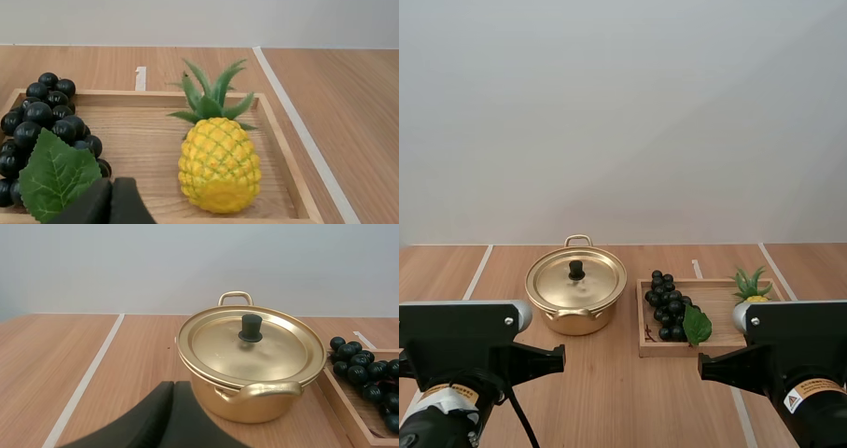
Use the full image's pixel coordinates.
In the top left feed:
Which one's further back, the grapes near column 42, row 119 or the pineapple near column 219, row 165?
The grapes
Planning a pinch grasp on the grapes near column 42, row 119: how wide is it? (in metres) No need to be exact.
0.02 metres
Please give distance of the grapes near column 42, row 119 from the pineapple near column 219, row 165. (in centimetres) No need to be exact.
13 centimetres
